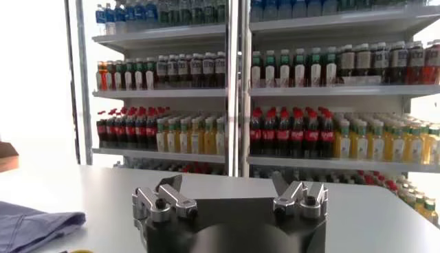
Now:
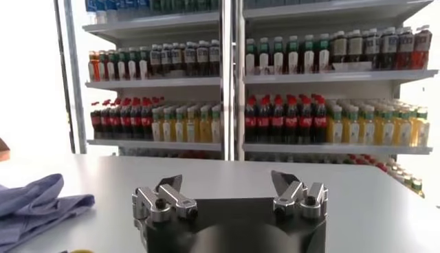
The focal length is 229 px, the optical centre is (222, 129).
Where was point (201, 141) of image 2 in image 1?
[205, 153]
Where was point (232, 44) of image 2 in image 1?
[238, 55]
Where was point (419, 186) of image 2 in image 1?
[432, 206]
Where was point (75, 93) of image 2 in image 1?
[83, 101]
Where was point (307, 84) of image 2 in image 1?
[314, 98]
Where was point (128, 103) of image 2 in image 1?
[133, 113]
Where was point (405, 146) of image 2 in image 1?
[417, 163]
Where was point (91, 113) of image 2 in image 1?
[97, 122]
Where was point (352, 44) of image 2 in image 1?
[360, 58]
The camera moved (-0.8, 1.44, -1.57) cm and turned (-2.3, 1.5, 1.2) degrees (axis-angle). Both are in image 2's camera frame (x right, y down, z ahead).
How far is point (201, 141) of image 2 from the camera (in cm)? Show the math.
Match in image 1: (205, 153)
Lens distortion: small
Corrected for the turn = (205, 153) rotated by (2.3, -1.5, -1.2) degrees = (199, 144)
Shift in y = 144 − 141 = 3 px, too small to triangulate
Estimated depth ≈ 130.1 cm
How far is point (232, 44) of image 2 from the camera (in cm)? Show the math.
Match in image 1: (238, 55)
Lens distortion: small
Corrected for the turn = (238, 55) rotated by (2.3, -1.5, -1.2) degrees = (230, 45)
Shift in x = 230 − 232 = -2 px, too small to triangulate
Estimated depth ≈ 109.2 cm
